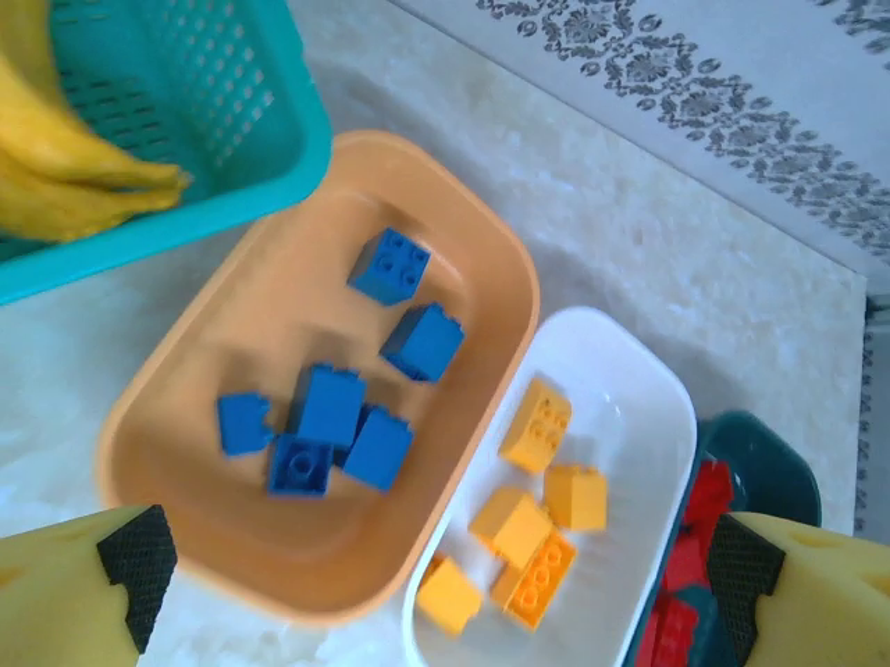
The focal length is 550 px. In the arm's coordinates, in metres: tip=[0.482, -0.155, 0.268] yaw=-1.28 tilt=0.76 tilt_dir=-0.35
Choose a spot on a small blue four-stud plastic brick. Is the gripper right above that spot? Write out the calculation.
Small blue four-stud plastic brick: pixel (391, 264)
Spot straight below the gripper: (233, 453)
Error right in the image ≈ 0.080 m
Error up in the image ≈ 0.106 m
Image right, in the arm's axes = (cos(yaw), sin(yaw)) = (cos(-1.28), sin(-1.28)) = (0.287, -0.958)
Image up, in the arm's axes = (-sin(yaw), cos(yaw)) = (0.958, 0.287)
Move = error right × image right + error up × image up = 0.080 × (0.287, -0.958) + 0.106 × (0.958, 0.287) = (0.125, -0.046) m
Target = tip + move = (0.482, -0.155) + (0.125, -0.046) = (0.607, -0.201) m
Length of the move = √(0.125² + (-0.046)²) = 0.133 m
Lined up (within 0.02 m)? 0.133 ≥ 0.02, so no
